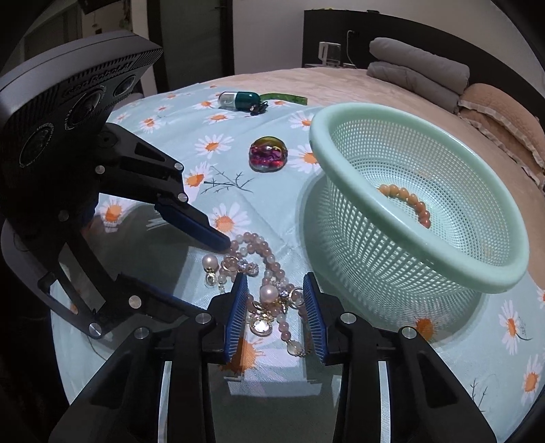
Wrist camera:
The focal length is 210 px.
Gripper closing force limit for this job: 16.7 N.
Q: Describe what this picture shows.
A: A black robotic gripper with blue-tipped fingers is positioned over a beaded piece of jewelry on a daisy-patterned sheet, beside a pale green mesh basket holding a small string of brown beads.
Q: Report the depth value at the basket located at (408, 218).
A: roughly 2.8 inches
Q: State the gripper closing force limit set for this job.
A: The gripper closing force limit is 16.7 N.
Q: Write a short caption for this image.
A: A robot gripper reaches for beaded jewelry next to a pale green basket.
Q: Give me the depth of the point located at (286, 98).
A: roughly 14.4 inches
